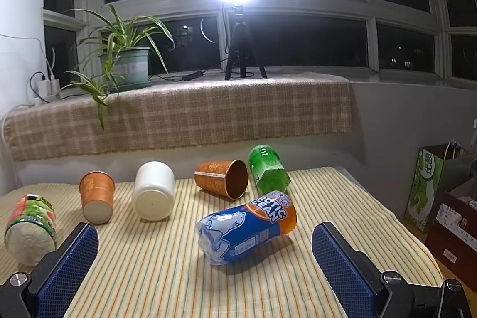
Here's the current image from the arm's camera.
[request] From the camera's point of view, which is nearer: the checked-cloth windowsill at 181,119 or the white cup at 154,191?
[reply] Should be the white cup.
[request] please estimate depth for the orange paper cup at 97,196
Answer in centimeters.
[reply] Its depth is about 38.6 cm.
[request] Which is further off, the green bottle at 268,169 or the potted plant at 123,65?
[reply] The potted plant is the farther one.
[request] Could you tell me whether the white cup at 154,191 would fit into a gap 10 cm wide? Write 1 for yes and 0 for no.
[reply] 1
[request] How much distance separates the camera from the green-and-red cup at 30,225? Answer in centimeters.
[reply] The camera is 27.4 cm from the green-and-red cup at 30,225.
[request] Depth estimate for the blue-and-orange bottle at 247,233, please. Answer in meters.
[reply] The blue-and-orange bottle at 247,233 sits about 0.285 m away.
